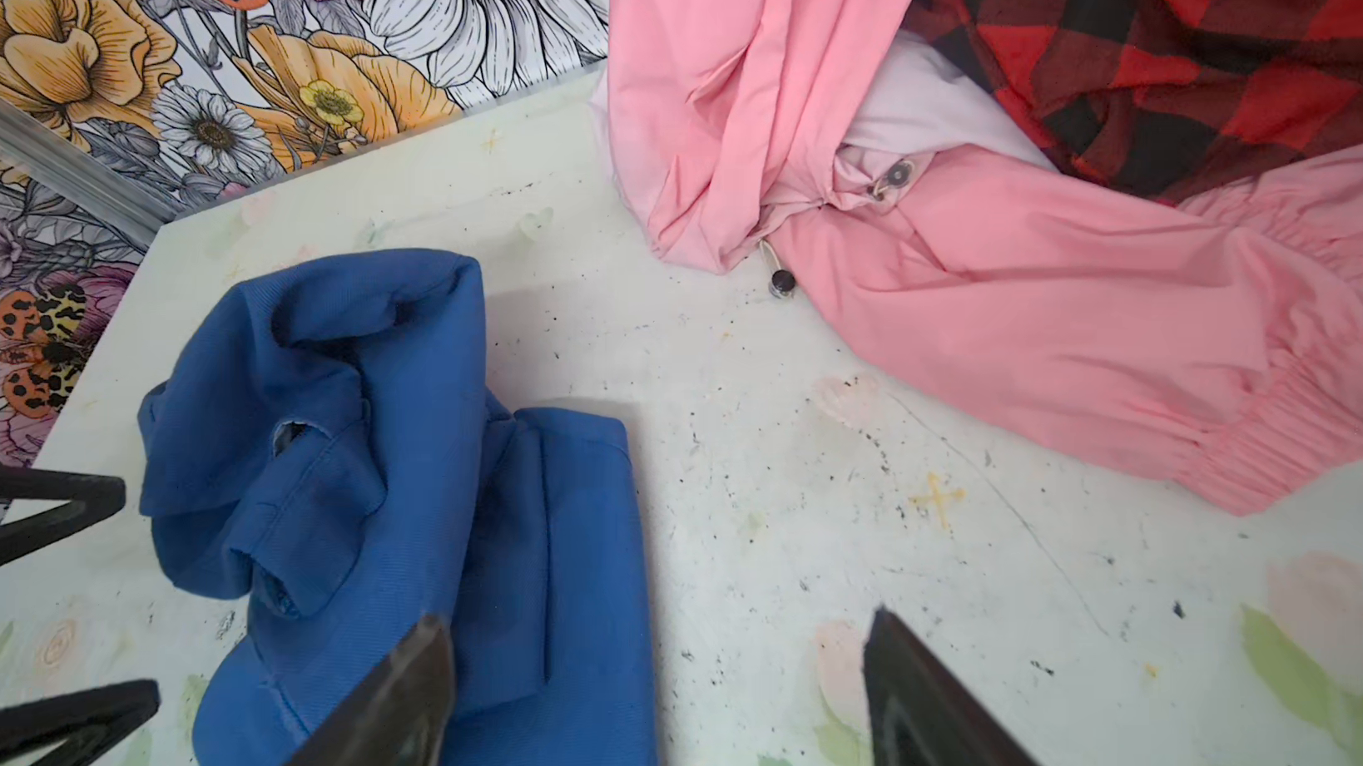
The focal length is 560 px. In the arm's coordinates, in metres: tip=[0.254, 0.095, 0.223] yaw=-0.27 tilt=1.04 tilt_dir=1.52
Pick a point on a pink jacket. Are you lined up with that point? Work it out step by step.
Pink jacket: at (1173, 342)
Spot straight below the gripper: (807, 664)
Offset right in the image ≈ 0.163 m
Offset up in the image ≈ 0.100 m
Image right, in the arm's axes = (cos(yaw), sin(yaw)) = (cos(-0.27), sin(-0.27)) = (0.964, -0.267)
Image up, in the arm's axes = (-sin(yaw), cos(yaw)) = (0.267, 0.964)
Move = offset right · image right + offset up · image up = 0.163 · (0.964, -0.267) + 0.100 · (0.267, 0.964) = (0.184, 0.053) m
Goal = tip + move = (0.254, 0.095) + (0.184, 0.053) = (0.438, 0.148) m
Length of the move = √(0.184² + 0.053²) = 0.191 m
Lined up (within 0.02 m)? 0.191 ≥ 0.02, so no
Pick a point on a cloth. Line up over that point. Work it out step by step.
Cloth: at (352, 491)
Spot straight below the gripper: (807, 664)
Offset right in the image ≈ -0.193 m
Offset up in the image ≈ 0.069 m
Image right, in the arm's axes = (cos(yaw), sin(yaw)) = (cos(-0.27), sin(-0.27)) = (0.964, -0.267)
Image up, in the arm's axes = (-sin(yaw), cos(yaw)) = (0.267, 0.964)
Move = offset right · image right + offset up · image up = -0.193 · (0.964, -0.267) + 0.069 · (0.267, 0.964) = (-0.168, 0.118) m
Goal = tip + move = (0.254, 0.095) + (-0.168, 0.118) = (0.086, 0.213) m
Length of the move = √((-0.168)² + 0.118²) = 0.205 m
Lined up to begin with (within 0.02 m)? 0.205 ≥ 0.02, so no
